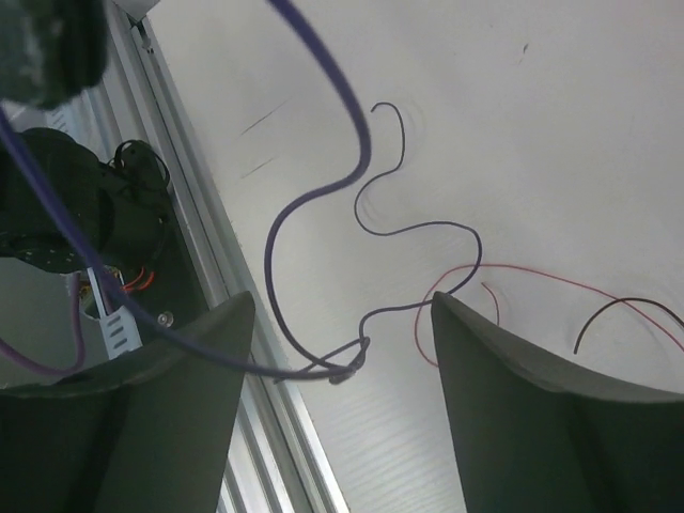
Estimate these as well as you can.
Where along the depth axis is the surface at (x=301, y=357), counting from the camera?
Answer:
Close to 31.6 centimeters.
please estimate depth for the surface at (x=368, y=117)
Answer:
Approximately 33.1 centimeters.
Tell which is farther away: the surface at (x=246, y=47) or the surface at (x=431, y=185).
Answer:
That would be the surface at (x=246, y=47).
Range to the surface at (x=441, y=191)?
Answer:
Maybe 30.0 centimeters.
